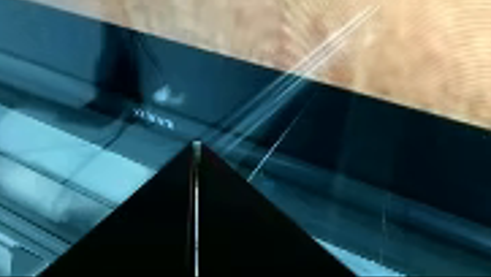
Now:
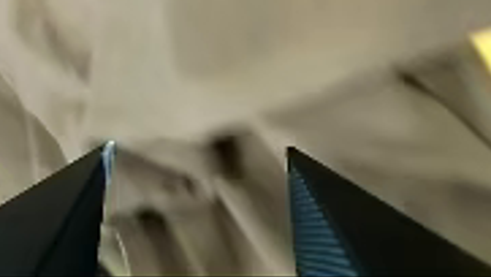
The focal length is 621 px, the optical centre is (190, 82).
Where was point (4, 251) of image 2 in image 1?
on the gripper
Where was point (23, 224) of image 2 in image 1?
on the gripper
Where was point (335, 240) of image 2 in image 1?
on the gripper
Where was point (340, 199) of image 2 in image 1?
on the gripper
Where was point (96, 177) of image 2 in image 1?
on the gripper
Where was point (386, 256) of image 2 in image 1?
on the gripper
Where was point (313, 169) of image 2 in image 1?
on the gripper
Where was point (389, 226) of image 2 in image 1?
on the gripper
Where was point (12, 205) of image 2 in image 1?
on the gripper
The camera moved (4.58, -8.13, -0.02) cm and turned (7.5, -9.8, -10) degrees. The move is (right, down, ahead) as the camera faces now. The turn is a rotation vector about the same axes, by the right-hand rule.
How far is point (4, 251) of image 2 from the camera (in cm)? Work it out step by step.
Match in image 1: it moves with the camera, so can't triangulate
Estimated depth ≈ 12.9 cm
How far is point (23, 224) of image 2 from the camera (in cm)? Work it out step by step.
Match in image 1: it moves with the camera, so can't triangulate
Estimated depth ≈ 14.0 cm
